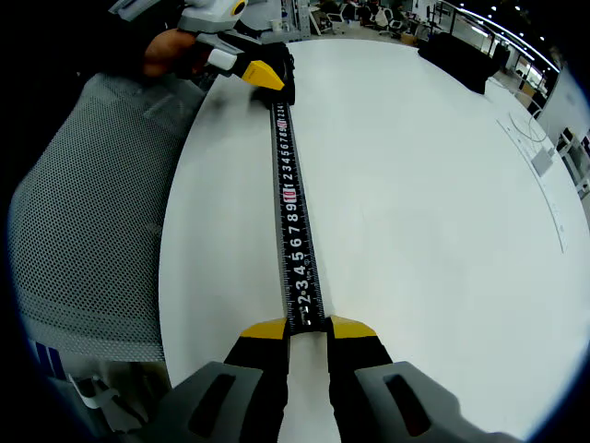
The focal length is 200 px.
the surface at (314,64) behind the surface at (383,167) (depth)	0.12 m
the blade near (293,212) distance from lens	0.15 m
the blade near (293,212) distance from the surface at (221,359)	0.13 m
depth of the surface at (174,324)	0.13 m
